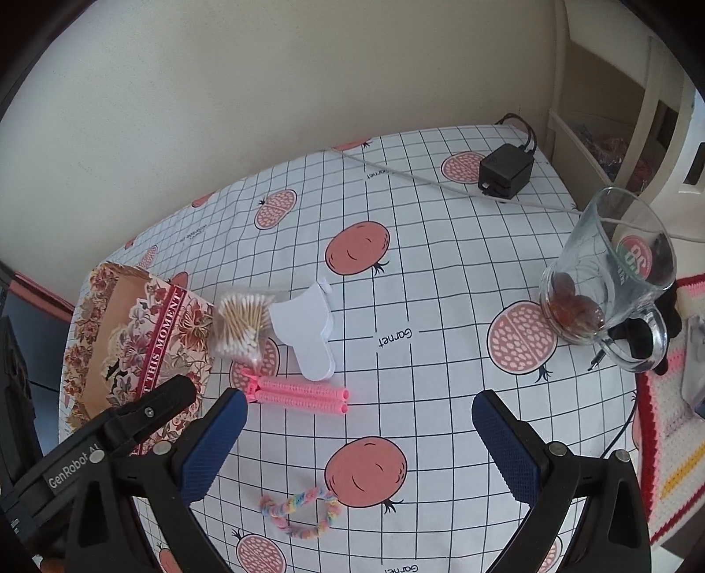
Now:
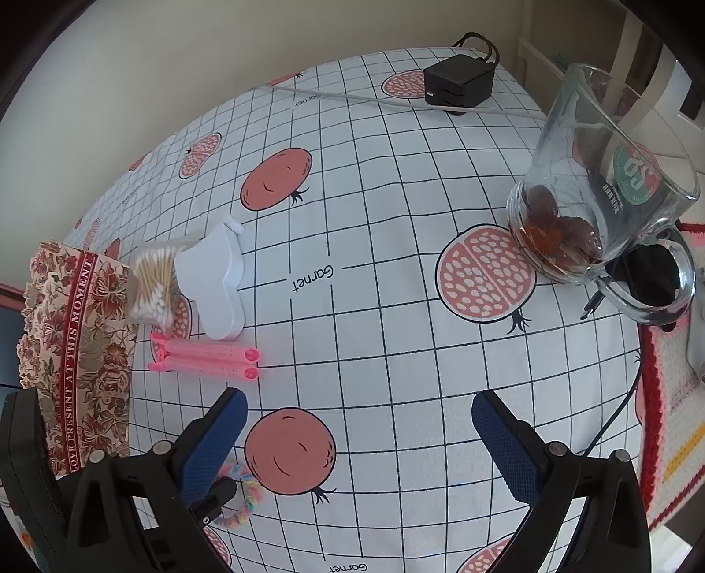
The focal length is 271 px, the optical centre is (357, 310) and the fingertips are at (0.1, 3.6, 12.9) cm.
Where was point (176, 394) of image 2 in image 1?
[258, 422]
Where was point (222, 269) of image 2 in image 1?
[320, 325]
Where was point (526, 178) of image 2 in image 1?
[556, 263]
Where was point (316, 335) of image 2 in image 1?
[397, 381]
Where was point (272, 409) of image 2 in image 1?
[356, 437]
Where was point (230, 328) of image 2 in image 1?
[327, 373]
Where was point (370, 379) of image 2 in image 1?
[437, 415]
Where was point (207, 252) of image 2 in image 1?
[305, 308]
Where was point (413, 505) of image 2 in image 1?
[462, 511]
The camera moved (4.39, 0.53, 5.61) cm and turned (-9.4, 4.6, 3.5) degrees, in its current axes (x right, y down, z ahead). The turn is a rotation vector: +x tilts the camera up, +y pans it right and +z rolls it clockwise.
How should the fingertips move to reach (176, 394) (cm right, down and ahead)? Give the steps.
Same point in image 1: (258, 422)
Lens distortion: too large to triangulate
Depth by eye ≈ 18.6 cm
Right of the camera ≈ -15.4 cm
Down from the camera ≈ 7.2 cm
From the fingertips = (right, down, depth) - fingertips = (-15.4, 7.2, 18.6) - (0.1, 3.6, 12.9) = (-15.5, 3.6, 5.7) cm
Would the fingertips close on that exact spot? no
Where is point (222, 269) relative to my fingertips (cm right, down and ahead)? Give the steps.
Same point in image 1: (320, 325)
Lens distortion: too large to triangulate
Depth by eye ≈ 17.3 cm
Right of the camera ≈ -9.5 cm
Down from the camera ≈ -2.9 cm
From the fingertips = (right, down, depth) - fingertips = (-9.5, -2.9, 17.3) - (0.1, 3.6, 12.9) = (-9.6, -6.5, 4.4) cm
Would the fingertips close on that exact spot? no
